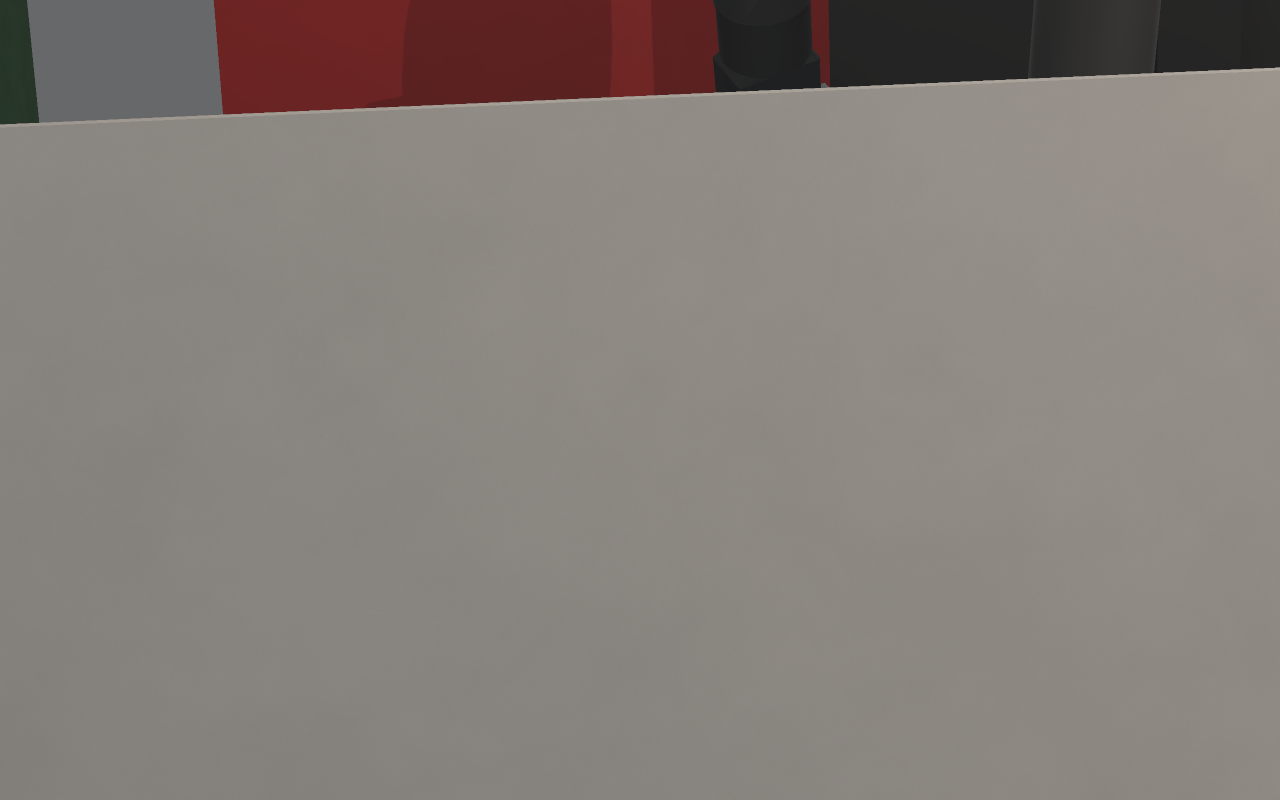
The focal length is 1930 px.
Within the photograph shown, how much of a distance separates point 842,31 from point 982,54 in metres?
0.10

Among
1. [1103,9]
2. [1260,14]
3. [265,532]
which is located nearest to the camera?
[265,532]

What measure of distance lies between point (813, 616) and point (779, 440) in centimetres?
6.0

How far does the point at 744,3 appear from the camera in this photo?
1276 mm

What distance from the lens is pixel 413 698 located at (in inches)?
24.41

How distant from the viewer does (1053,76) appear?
1.08 meters

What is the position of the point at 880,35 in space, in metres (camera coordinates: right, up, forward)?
(0.175, 0.266, 1.407)

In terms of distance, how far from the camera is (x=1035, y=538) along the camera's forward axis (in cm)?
63.3

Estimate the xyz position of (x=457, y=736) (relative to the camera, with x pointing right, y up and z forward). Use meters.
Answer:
(-0.059, -0.109, 0.624)

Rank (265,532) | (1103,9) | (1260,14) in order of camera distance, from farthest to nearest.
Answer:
(1260,14) > (1103,9) > (265,532)

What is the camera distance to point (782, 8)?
127.9 centimetres

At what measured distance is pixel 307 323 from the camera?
59.3 cm

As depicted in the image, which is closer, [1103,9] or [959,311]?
[959,311]

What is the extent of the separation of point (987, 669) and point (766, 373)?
12.6 centimetres

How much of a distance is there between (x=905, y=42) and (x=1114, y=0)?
35.4cm

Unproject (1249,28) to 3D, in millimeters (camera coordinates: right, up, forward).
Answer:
(424, 258, 1340)

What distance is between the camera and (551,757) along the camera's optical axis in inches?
24.77

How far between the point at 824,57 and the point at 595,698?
109.4 cm

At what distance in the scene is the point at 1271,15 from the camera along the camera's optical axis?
133.5cm

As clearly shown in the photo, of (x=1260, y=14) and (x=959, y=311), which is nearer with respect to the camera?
(x=959, y=311)

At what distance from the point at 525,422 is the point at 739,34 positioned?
74.6 centimetres

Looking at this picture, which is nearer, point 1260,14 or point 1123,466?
point 1123,466

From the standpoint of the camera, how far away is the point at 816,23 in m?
1.63
